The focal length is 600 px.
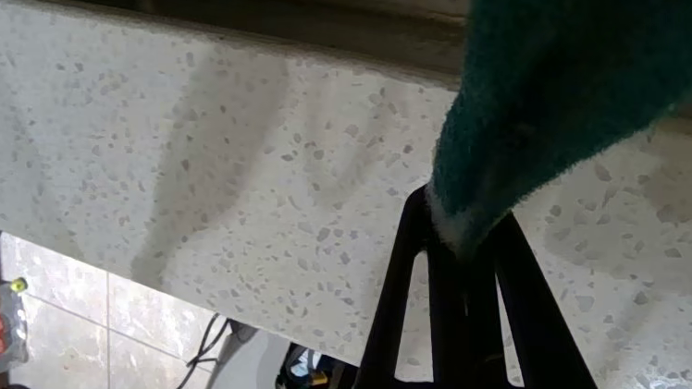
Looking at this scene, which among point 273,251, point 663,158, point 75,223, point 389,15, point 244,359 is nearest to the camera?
point 663,158

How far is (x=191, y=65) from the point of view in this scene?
0.206 meters

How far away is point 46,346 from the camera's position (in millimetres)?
1673

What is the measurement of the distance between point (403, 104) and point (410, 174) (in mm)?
20

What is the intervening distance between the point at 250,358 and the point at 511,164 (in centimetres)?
100.3

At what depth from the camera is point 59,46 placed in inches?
9.15

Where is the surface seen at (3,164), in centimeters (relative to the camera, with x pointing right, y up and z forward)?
(-14.3, 1.2, 26.2)

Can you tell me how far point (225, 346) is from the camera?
106.4 cm

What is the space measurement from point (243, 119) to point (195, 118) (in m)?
0.020

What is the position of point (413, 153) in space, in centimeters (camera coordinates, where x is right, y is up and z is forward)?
(2.0, 1.2, 17.6)

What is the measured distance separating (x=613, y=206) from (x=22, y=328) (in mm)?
1868

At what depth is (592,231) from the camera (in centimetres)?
15.7

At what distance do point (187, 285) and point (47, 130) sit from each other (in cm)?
8.4

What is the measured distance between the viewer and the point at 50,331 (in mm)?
1654

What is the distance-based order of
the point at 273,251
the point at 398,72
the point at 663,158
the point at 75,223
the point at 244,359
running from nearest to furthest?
1. the point at 663,158
2. the point at 398,72
3. the point at 273,251
4. the point at 75,223
5. the point at 244,359

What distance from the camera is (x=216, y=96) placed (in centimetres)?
20.5

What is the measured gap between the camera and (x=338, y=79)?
183 millimetres

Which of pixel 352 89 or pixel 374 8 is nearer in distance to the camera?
pixel 352 89

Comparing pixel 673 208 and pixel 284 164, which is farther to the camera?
pixel 284 164

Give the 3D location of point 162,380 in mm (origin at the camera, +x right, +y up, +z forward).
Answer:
(-454, -462, 1495)

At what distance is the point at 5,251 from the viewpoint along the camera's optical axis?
5.541 feet

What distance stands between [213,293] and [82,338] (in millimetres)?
1558
